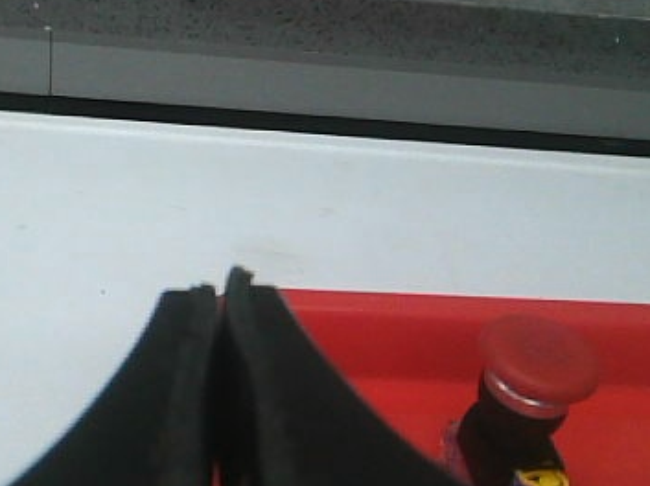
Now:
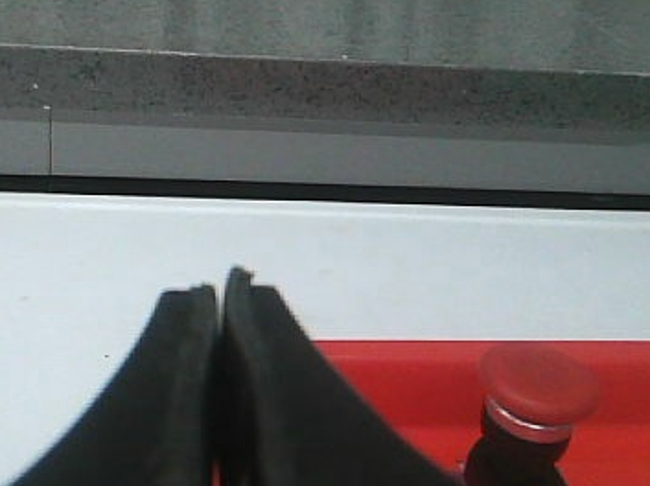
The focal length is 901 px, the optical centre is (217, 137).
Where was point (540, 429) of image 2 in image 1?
[537, 406]
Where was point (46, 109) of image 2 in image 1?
[47, 29]
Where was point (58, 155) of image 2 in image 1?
[58, 76]
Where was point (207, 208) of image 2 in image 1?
[209, 137]
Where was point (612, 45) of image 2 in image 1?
out of view
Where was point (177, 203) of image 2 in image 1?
[179, 130]
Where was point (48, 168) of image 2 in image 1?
[48, 88]
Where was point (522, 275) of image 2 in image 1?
[524, 221]
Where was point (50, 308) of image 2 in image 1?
[48, 239]
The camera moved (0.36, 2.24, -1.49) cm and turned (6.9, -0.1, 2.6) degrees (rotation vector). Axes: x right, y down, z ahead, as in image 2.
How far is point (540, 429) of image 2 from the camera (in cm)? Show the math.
Same point in image 1: (537, 406)
Lens distortion: small
Without the rotation = (537, 406) rotated by (-6.9, 0.1, -2.6) degrees = (568, 514)
Disparity in y = 514 - 429 = 85 px
Pixels from centre = 514 - 137 = 377 px
Depth = (focal length * move down - pixels from centre * move ahead) / disparity = (901 * 2.24 - 377 * (-1.49)) / 85 = (2018.24 - (-561.73)) / 85 = 2579.97 / 85 = 30.4 cm
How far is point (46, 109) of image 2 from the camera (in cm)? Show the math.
Same point in image 1: (47, 29)
Lens distortion: small
Without the rotation = (47, 29) rotated by (-6.9, 0.1, -2.6) degrees = (48, 146)
Disparity in y = 146 - 109 = 37 px
Pixels from centre = 146 - 137 = 9 px
Depth = (focal length * move down - pixels from centre * move ahead) / disparity = (901 * 2.24 - 9 * (-1.49)) / 37 = (2018.24 - (-13.41)) / 37 = 2031.65 / 37 = 54.9 cm
